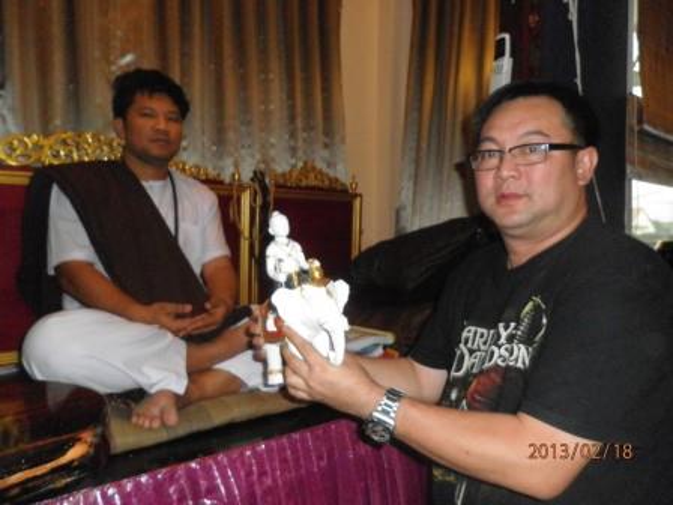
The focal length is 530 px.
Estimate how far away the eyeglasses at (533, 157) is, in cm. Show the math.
Edge pixels: (469, 162), (584, 147)
True size ≈ 18.7 cm
Apparent size = √((584 - 469)² + (162 - 147)²) = 116 px
Distance from the camera = focal length × true size / apparent size = 530 × 18.7 / 116 = 85.4 cm
